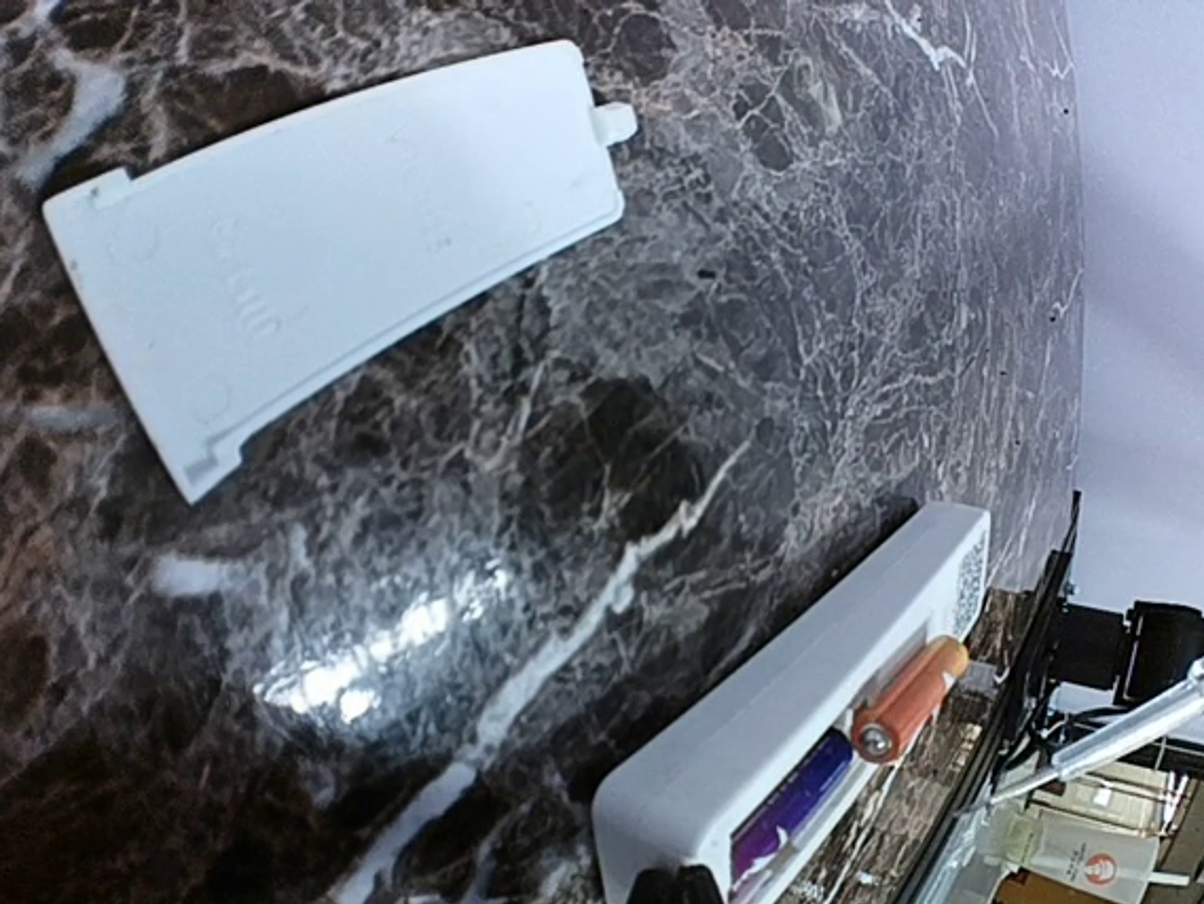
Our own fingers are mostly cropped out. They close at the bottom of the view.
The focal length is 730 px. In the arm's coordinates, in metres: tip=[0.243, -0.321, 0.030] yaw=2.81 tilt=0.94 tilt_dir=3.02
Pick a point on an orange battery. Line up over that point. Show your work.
Orange battery: pixel (885, 725)
Where the gripper would land: (583, 848)
Offset right in the picture ≈ 0.048 m
Offset up in the picture ≈ 0.008 m
Picture right, in the arm's axes = (cos(yaw), sin(yaw)) = (cos(2.81), sin(2.81)) = (-0.946, 0.326)
Picture up, in the arm's axes = (-sin(yaw), cos(yaw)) = (-0.326, -0.946)
Move = offset right · picture right + offset up · picture up = 0.048 · (-0.946, 0.326) + 0.008 · (-0.326, -0.946) = (-0.048, 0.008) m
Target = tip + move = (0.243, -0.321) + (-0.048, 0.008) = (0.195, -0.313) m
Distance to move = √((-0.048)² + 0.008²) = 0.049 m
Lined up before moving (within 0.02 m)? 0.049 ≥ 0.02, so no
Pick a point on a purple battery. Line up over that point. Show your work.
Purple battery: pixel (819, 771)
Where the gripper would land: (583, 848)
Offset right in the picture ≈ 0.036 m
Offset up in the picture ≈ 0.003 m
Picture right, in the arm's axes = (cos(yaw), sin(yaw)) = (cos(2.81), sin(2.81)) = (-0.946, 0.326)
Picture up, in the arm's axes = (-sin(yaw), cos(yaw)) = (-0.326, -0.946)
Move = offset right · picture right + offset up · picture up = 0.036 · (-0.946, 0.326) + 0.003 · (-0.326, -0.946) = (-0.035, 0.009) m
Target = tip + move = (0.243, -0.321) + (-0.035, 0.009) = (0.208, -0.312) m
Distance to move = √((-0.035)² + 0.009²) = 0.036 m
Lined up before moving (within 0.02 m)? 0.036 ≥ 0.02, so no
